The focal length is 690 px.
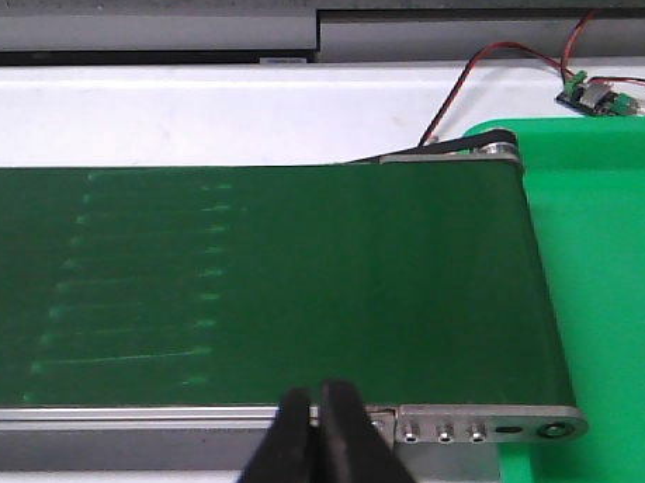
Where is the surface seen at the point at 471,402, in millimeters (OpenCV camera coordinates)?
(63, 68, 294)

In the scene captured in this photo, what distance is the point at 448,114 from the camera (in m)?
0.516

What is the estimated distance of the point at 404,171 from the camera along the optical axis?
383mm

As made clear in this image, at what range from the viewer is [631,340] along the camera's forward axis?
38.4 centimetres

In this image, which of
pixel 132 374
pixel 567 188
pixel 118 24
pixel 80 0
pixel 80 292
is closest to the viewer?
pixel 132 374

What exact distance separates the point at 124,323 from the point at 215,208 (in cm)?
8.1

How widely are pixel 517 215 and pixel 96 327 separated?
0.218 m

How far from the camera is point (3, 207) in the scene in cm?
37.1

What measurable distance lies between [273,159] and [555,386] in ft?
0.866

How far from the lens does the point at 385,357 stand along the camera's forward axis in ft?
1.018

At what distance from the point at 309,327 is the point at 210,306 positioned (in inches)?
1.94

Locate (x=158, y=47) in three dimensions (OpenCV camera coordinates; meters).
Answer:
(-0.133, -0.157, 0.560)

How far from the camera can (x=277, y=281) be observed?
33.8 cm

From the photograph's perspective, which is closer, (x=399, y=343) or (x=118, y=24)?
(x=399, y=343)

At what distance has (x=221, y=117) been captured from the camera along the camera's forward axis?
520mm

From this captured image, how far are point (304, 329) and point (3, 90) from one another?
1.187 ft

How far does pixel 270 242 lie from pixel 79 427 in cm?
12.5

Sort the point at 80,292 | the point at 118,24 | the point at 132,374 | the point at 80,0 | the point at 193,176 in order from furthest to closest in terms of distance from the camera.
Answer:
the point at 118,24 → the point at 80,0 → the point at 193,176 → the point at 80,292 → the point at 132,374

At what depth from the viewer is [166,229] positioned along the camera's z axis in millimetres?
361

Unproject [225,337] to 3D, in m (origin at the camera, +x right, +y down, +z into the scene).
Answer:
(-0.045, 0.045, 0.319)

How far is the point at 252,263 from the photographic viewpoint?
0.346m

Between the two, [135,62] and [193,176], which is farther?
[135,62]

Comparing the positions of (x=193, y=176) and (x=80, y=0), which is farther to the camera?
(x=80, y=0)
